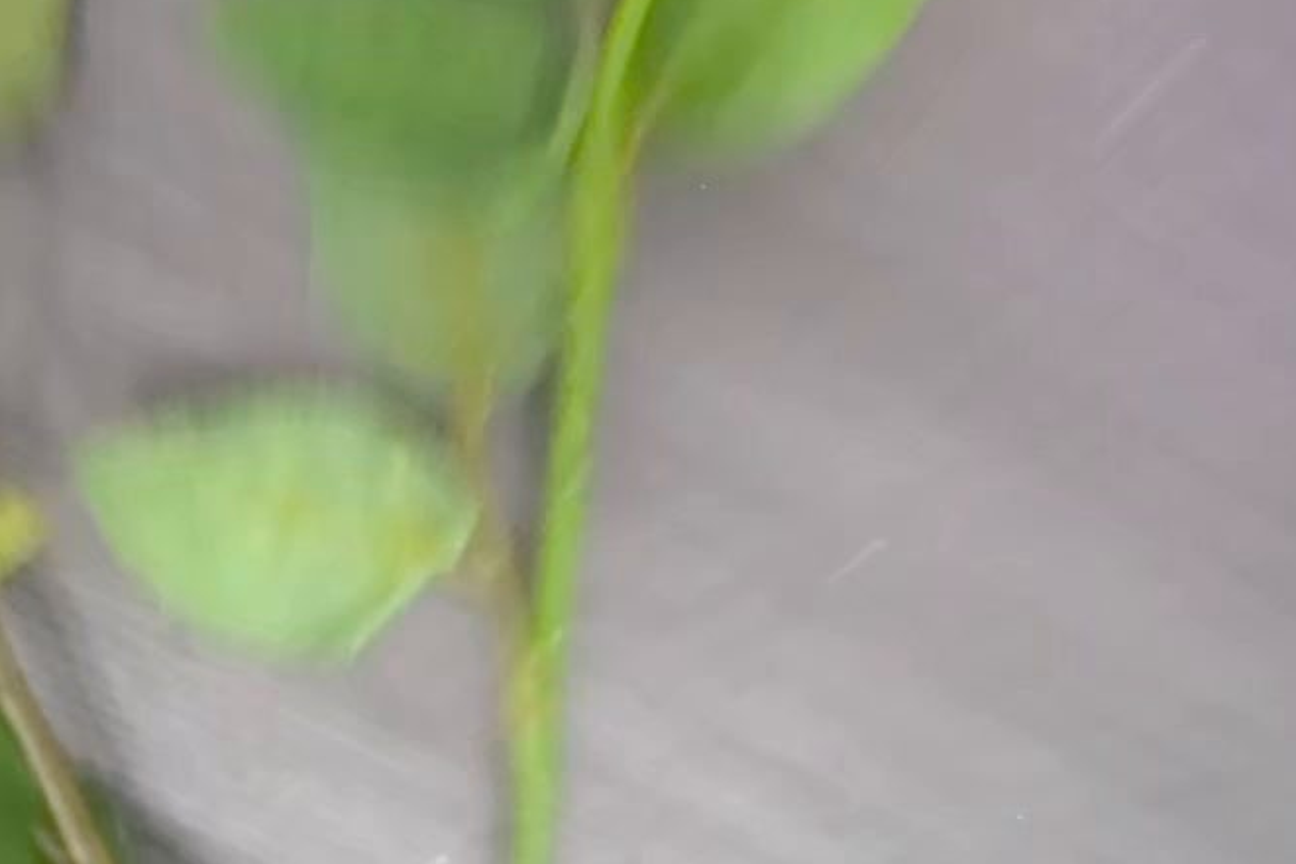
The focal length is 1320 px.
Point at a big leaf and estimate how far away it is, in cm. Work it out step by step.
Position in the image: (277, 509)
Opposite edges: (126, 567), (467, 482)
Size in the image = sqrt((467 - 126)^2 + (567 - 482)^2) = 351 px
Physical size: about 4.6 cm
Distance = focal length * physical size / size in the image = 1320 * 4.6 / 351 = 17.3 cm
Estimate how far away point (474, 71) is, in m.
0.18
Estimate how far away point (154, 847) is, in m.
0.18
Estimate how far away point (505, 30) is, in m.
0.18
